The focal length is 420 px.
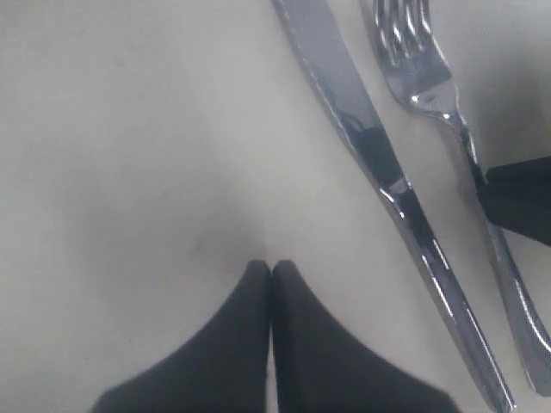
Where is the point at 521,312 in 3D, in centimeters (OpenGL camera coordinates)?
(10.1, -5.1, -17.5)

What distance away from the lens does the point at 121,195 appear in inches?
5.18

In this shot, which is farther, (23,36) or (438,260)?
(438,260)

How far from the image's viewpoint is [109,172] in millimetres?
131

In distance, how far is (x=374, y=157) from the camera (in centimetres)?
15.3

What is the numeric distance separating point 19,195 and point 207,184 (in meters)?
0.054

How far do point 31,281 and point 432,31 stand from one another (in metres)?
0.158

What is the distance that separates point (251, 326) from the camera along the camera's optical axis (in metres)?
0.080

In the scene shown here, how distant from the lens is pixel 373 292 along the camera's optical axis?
0.155m

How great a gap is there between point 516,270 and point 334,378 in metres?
0.145

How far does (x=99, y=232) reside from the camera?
0.426 feet

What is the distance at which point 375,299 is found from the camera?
0.156m

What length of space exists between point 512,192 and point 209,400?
0.134 meters

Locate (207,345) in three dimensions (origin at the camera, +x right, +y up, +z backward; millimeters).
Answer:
(-11, -27, -73)

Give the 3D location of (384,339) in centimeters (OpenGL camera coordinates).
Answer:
(4.1, -5.6, -15.8)

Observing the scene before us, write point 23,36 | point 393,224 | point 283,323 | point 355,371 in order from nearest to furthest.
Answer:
point 355,371
point 283,323
point 23,36
point 393,224

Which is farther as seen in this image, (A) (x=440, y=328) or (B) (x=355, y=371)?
(A) (x=440, y=328)

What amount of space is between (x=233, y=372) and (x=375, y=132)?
11.1 centimetres

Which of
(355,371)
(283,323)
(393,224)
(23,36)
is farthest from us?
(393,224)

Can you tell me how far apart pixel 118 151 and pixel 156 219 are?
2.4cm

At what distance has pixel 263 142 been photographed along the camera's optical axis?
5.68 inches

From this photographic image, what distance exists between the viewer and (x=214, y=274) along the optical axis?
0.459ft

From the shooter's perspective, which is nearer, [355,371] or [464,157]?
[355,371]
